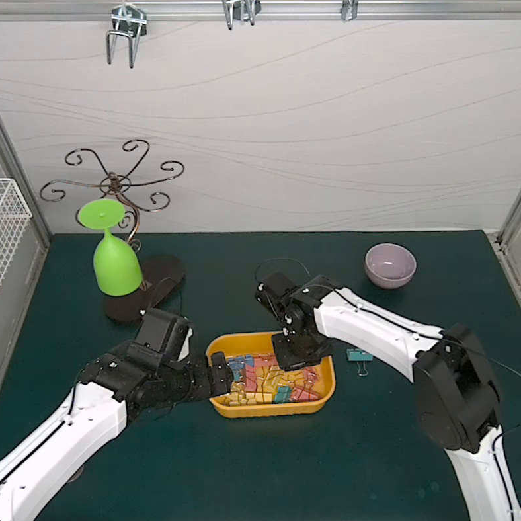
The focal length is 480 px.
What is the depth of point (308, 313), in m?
0.703
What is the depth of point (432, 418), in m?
0.569
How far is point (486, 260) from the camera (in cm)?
122.2
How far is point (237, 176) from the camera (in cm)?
112.6
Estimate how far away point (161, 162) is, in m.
0.902
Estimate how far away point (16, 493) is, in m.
0.443
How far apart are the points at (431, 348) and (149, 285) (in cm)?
71.5
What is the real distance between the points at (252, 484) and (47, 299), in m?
0.630
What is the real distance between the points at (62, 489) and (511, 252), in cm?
121.8
